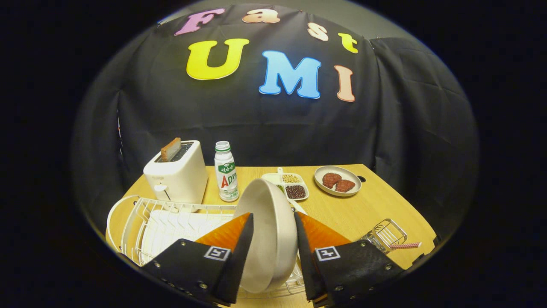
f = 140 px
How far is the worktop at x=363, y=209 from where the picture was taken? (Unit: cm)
~38.2 cm.
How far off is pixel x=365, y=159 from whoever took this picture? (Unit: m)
~0.921 m.
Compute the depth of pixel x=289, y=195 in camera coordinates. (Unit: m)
~0.434 m.
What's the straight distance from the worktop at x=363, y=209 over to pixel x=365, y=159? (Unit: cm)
~69.2 cm.
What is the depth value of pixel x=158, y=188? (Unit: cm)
~22.1 cm.
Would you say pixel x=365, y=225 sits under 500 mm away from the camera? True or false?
True.
